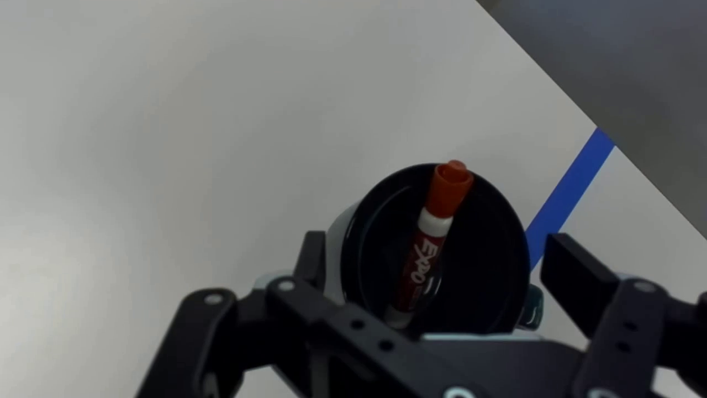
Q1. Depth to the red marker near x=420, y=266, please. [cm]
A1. Looking through the camera, the red marker near x=420, y=266 is about 24.0 centimetres away.

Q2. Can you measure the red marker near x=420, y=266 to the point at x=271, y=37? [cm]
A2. A straight line from the red marker near x=420, y=266 to the point at x=271, y=37 would be 19.5 centimetres long.

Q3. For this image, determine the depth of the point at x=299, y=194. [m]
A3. From the lens, the point at x=299, y=194 is about 0.283 metres away.

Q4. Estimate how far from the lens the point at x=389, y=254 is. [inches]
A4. Seen from the camera, the point at x=389, y=254 lies at a depth of 10.7 inches.

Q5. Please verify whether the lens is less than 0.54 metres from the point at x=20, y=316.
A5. yes

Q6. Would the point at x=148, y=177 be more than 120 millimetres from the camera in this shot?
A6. yes

